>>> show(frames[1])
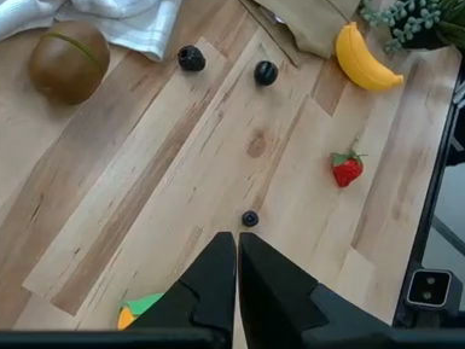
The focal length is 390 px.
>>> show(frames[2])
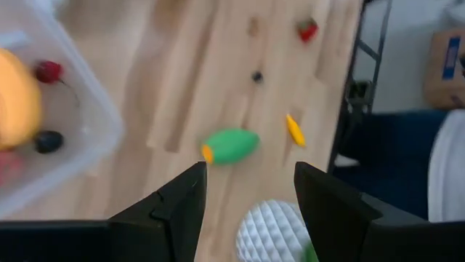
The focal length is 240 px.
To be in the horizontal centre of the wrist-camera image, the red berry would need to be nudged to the right.
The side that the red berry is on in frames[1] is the right.
